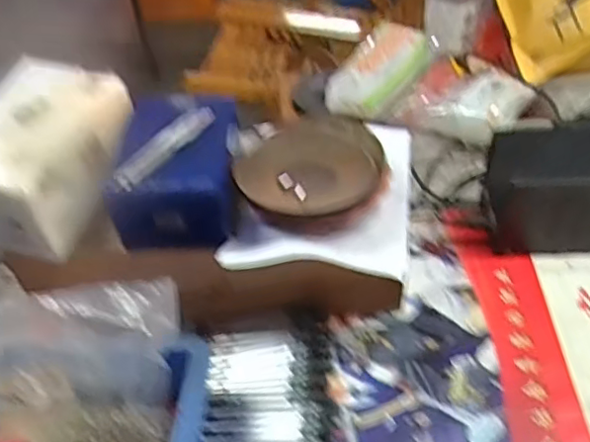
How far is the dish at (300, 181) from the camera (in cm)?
53.0
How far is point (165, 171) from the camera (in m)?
0.488
